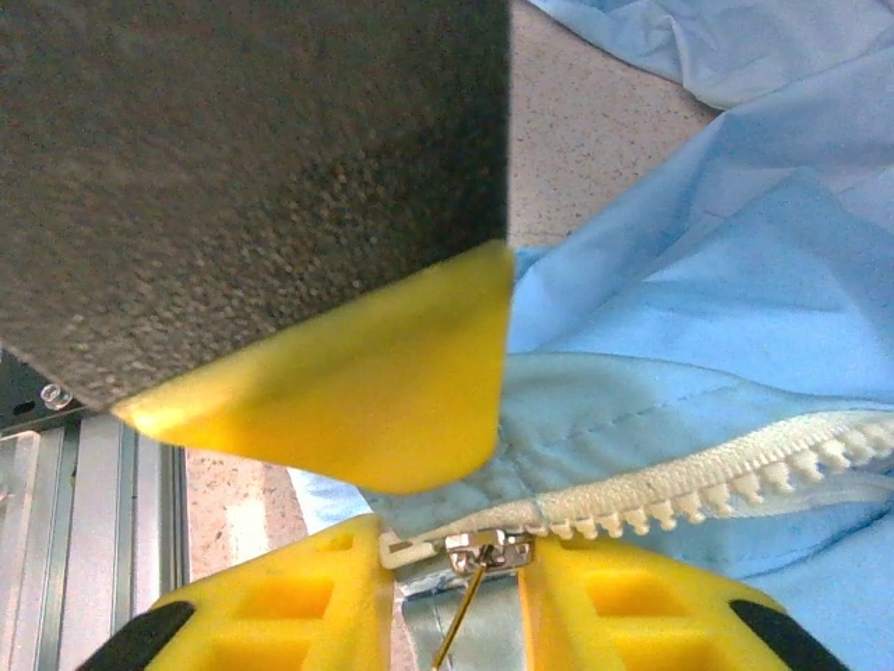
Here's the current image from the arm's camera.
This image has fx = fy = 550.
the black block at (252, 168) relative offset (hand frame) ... Left by 1.4cm; up by 6.7cm; back by 3.1cm
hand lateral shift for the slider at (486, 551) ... Right by 0.4cm
